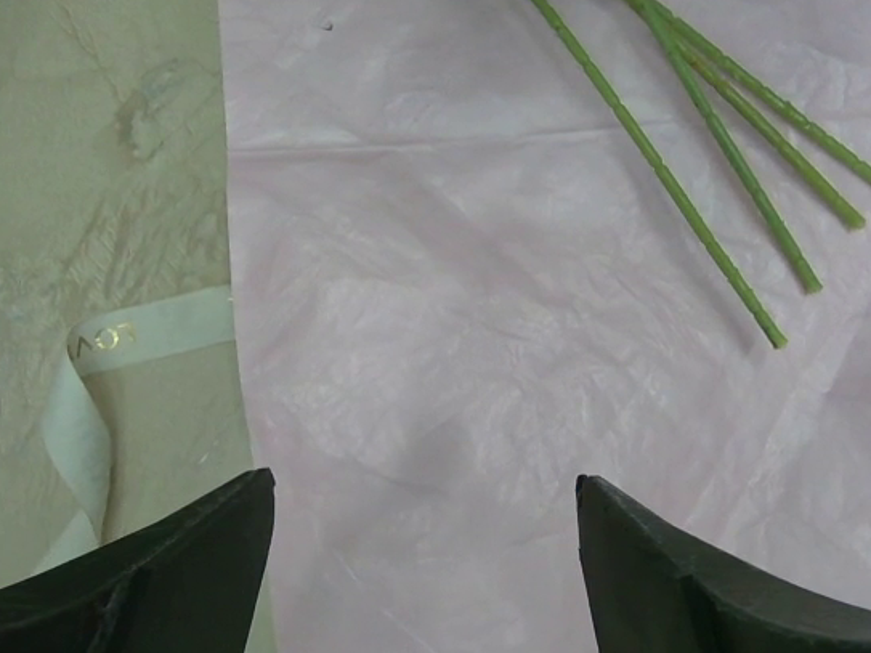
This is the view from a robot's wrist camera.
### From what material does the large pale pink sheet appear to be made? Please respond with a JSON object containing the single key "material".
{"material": "tissue paper"}

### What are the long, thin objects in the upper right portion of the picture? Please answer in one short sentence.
They are green plant stems.

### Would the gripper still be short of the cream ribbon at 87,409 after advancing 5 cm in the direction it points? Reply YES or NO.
YES.

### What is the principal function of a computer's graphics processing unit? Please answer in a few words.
Rendering images and video

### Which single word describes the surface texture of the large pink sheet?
Wrinkled

